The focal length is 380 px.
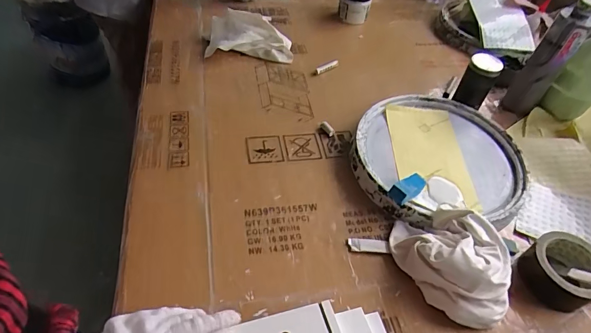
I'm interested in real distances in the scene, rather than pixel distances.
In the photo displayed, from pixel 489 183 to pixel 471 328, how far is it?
23.9 cm

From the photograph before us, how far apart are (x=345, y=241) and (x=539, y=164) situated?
0.383m

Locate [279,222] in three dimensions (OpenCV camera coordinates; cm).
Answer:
(-2.4, 8.4, 57.1)

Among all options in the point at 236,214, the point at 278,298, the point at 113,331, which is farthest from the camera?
the point at 236,214

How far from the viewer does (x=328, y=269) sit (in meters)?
0.528

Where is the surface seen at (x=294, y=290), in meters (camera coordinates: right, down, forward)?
(-0.002, 0.163, 0.505)

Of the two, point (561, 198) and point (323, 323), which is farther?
point (561, 198)

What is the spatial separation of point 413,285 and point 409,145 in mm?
243

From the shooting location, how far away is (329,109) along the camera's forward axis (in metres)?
0.827

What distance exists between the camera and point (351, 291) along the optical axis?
0.513 m

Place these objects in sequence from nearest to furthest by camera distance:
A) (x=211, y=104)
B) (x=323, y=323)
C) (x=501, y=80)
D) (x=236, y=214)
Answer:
(x=323, y=323), (x=236, y=214), (x=211, y=104), (x=501, y=80)

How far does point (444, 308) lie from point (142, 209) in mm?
446

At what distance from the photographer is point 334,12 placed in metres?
0.954

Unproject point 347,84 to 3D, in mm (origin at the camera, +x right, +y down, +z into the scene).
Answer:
(111, -175, 821)

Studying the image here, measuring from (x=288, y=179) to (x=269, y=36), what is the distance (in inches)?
13.27

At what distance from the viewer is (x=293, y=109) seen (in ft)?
2.377

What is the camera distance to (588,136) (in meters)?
0.721

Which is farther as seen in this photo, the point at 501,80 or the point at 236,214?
the point at 501,80

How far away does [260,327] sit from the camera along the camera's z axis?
0.431 metres

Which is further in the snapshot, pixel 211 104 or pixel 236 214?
pixel 211 104

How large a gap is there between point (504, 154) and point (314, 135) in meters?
0.321

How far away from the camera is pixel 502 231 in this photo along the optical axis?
0.589m

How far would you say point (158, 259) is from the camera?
1.748 ft
